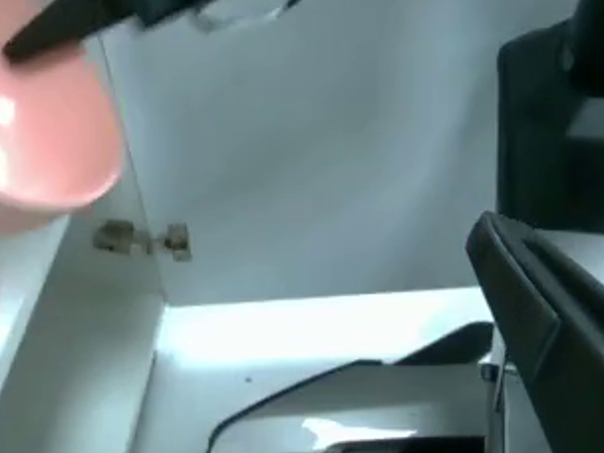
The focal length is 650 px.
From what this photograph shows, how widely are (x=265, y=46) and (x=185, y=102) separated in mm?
83

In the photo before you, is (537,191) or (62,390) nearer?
(537,191)

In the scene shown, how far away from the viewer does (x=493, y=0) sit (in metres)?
0.568

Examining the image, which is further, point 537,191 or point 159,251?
point 159,251

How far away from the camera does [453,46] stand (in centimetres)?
58.7

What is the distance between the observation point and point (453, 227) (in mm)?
739

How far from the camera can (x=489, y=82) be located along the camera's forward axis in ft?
2.034

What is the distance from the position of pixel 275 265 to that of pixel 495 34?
0.309 meters

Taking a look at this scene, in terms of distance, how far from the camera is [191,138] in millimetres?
601

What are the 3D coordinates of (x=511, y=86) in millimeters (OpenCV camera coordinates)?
(148, -100, 518)

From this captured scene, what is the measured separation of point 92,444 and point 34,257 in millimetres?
278

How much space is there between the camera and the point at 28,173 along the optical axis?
0.332 m

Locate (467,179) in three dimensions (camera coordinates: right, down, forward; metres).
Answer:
(0.161, -0.045, 0.697)

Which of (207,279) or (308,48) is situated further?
(207,279)

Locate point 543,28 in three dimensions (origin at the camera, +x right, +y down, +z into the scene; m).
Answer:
(0.194, -0.161, 0.594)

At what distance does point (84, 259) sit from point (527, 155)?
17.89 inches

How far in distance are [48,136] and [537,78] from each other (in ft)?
1.167

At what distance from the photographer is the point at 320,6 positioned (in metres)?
0.539

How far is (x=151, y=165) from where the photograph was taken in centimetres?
61.6

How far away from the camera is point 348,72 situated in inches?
23.00

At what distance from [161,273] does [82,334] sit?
0.115m
